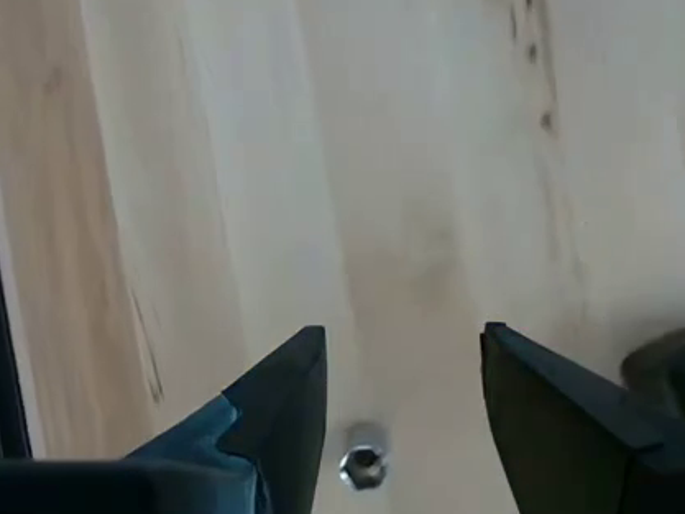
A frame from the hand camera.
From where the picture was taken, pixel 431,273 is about 0.201 m away.
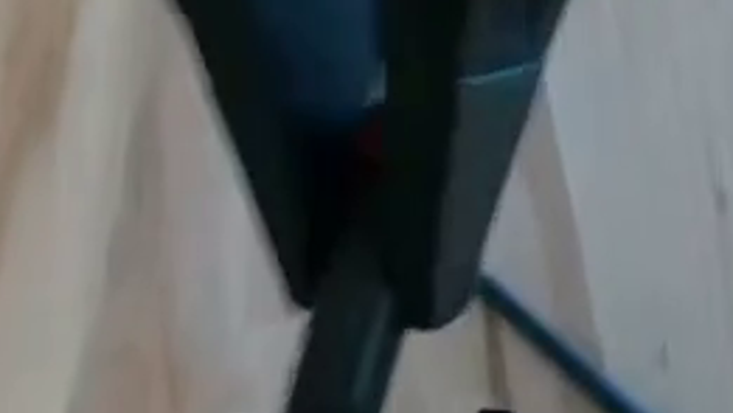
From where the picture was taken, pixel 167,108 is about 0.278 m away.
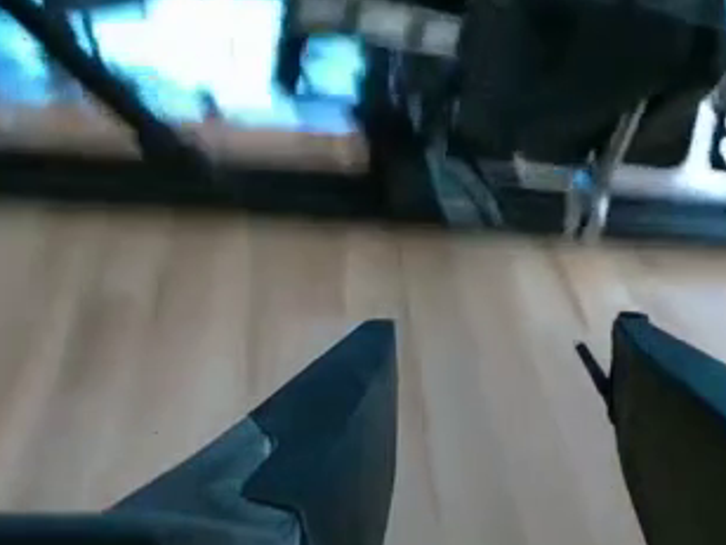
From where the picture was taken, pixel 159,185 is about 0.594 m away.
